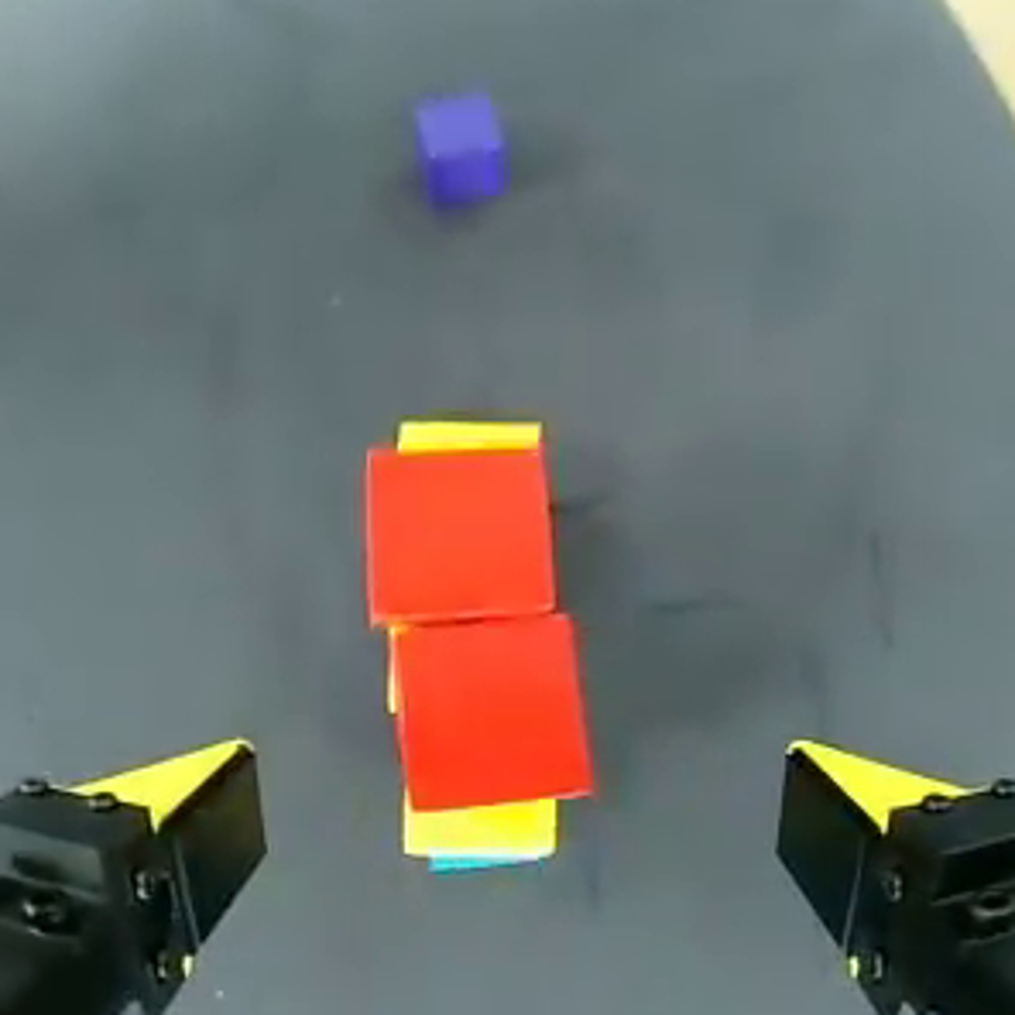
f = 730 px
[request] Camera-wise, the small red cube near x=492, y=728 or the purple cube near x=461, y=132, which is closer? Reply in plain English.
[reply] Comparing the small red cube near x=492, y=728 with the purple cube near x=461, y=132, the nearer to the camera is the small red cube.
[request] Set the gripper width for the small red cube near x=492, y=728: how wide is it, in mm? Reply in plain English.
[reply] The span of the small red cube near x=492, y=728 from edge to edge is 30 mm.
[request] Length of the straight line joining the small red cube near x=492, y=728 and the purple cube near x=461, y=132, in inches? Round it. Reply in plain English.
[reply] The distance separating the small red cube near x=492, y=728 and the purple cube near x=461, y=132 is roughly 9 in.
